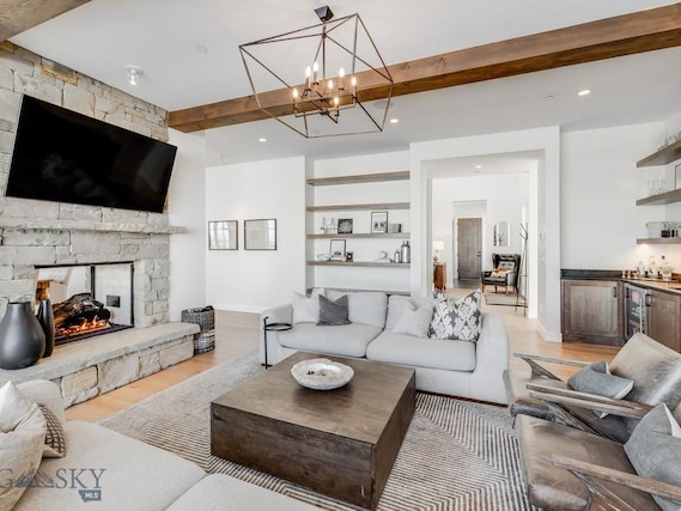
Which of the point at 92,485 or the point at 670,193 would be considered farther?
the point at 670,193

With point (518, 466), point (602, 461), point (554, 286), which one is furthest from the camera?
point (554, 286)

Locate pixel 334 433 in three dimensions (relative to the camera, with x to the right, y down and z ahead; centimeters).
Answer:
(-3, 90, 170)

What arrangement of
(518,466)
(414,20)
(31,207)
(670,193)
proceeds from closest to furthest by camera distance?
(518,466), (414,20), (31,207), (670,193)

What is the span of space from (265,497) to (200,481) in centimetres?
29

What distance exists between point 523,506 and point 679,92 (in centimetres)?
437

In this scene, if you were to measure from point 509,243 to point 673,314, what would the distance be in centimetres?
648

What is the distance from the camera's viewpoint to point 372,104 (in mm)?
3784

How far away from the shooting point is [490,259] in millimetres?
9811

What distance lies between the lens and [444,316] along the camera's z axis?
320 centimetres

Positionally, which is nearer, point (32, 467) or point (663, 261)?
point (32, 467)

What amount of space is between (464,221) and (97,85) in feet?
33.1

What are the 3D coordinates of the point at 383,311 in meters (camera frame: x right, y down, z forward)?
(0.48, 0.62, 3.73)

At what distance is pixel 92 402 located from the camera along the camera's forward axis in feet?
9.43

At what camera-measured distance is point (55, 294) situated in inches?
135

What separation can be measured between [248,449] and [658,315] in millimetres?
4288

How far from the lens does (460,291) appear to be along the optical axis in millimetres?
9173

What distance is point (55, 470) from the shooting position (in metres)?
1.31

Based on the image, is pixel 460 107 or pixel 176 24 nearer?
pixel 176 24

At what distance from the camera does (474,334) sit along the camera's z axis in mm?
3077

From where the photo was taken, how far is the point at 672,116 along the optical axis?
4137mm

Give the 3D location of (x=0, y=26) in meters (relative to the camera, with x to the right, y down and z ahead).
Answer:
(-2.28, -1.54, 2.29)

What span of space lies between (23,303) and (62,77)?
6.75 ft
